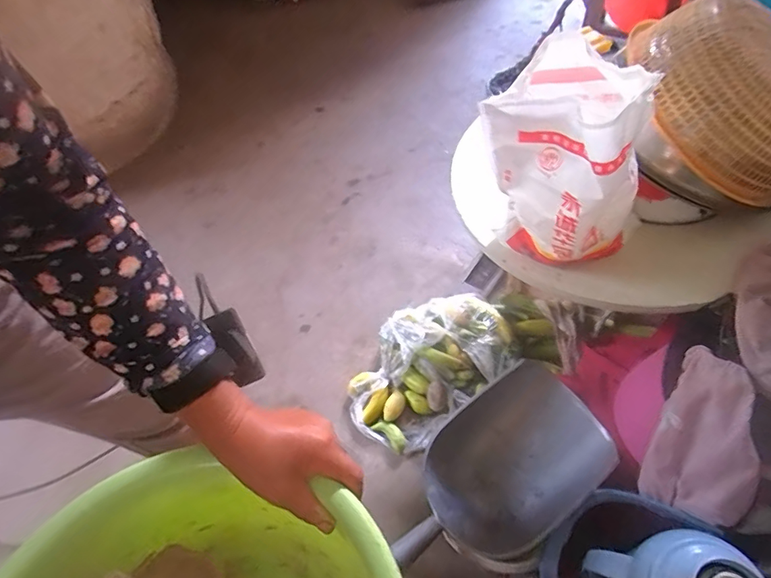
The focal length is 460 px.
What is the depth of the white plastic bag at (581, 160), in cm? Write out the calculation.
Endpoints: (568, 30), (568, 263)
Real span ≈ 29.9 cm
Apparent span = 263 − 30 = 233 px
Distance = focal length × real span ÷ apparent span = 460 × 29.9 ÷ 233 = 59.0 cm
